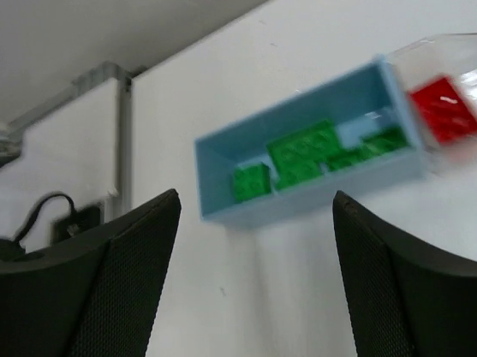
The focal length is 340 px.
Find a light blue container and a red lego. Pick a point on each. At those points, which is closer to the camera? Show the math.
Light blue container: pixel (365, 102), depth ≈ 28.1 cm
Red lego: pixel (443, 109), depth ≈ 24.9 cm
Comparison: 24.9 < 28.1
Closer to the camera: red lego
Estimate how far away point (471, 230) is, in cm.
24.0
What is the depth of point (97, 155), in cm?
46.8
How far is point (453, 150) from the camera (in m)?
0.240
